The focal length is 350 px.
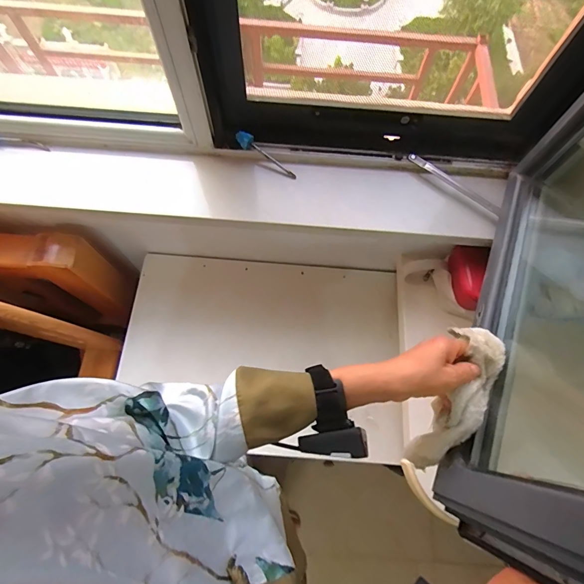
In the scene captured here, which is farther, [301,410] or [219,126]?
[219,126]

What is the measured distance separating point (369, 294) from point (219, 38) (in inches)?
21.32

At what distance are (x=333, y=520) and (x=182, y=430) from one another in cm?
119.1

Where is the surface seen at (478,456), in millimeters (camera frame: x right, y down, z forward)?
(213, 188, 399)

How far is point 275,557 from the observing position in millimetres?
340

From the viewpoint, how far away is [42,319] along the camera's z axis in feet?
2.005

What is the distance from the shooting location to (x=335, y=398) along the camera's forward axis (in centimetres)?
35.9

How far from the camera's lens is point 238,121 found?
23.50 inches

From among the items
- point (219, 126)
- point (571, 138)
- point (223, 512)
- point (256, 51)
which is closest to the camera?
point (223, 512)

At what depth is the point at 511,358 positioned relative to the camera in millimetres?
435

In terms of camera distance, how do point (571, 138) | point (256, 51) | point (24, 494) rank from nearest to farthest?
1. point (24, 494)
2. point (571, 138)
3. point (256, 51)

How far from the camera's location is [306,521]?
127.5cm

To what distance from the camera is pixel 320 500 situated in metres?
1.296

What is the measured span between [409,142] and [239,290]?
449 mm

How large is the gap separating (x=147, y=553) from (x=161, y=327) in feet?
1.745

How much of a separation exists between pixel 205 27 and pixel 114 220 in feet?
1.114

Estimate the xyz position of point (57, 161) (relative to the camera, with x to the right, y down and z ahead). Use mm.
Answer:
(-452, -252, 674)

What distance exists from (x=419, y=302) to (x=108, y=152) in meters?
0.659

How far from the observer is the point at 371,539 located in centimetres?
121.8

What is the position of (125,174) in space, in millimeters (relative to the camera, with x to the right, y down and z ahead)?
(-335, -238, 705)

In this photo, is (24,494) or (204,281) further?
(204,281)

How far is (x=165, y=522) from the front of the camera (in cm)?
27.0

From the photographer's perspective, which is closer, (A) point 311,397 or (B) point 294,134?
(A) point 311,397
